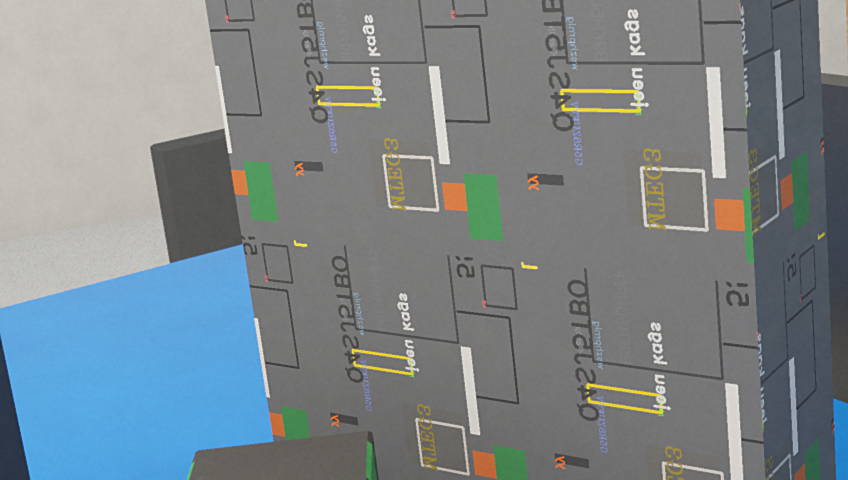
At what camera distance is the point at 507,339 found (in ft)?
1.479

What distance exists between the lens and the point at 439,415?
0.477m

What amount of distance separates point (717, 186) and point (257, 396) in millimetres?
429

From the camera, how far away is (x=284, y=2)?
463 mm

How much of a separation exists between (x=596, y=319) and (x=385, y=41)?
0.106 meters

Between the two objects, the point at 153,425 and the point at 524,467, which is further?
the point at 153,425

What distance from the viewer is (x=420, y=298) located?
46.6 cm

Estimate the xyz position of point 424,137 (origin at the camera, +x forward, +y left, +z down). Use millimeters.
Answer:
(446, 0, -32)

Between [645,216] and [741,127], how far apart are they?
0.132 feet

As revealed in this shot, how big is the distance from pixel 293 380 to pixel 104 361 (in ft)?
1.230

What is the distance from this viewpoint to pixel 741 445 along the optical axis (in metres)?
0.413

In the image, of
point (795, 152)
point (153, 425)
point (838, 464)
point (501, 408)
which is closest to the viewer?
point (795, 152)

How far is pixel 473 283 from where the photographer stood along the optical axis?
17.80 inches

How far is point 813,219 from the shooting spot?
428mm

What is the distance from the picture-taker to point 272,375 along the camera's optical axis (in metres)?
0.517

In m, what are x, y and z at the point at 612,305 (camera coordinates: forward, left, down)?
(0.425, -0.055, 0.019)

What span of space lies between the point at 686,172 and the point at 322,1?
130mm

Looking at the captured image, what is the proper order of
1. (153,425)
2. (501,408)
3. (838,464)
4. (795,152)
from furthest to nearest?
(153,425)
(838,464)
(501,408)
(795,152)

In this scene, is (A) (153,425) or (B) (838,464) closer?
(B) (838,464)

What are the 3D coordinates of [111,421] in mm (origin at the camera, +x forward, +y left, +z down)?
(766, 165, 96)

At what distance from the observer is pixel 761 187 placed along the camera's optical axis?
0.395 meters

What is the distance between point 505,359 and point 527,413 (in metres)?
0.018
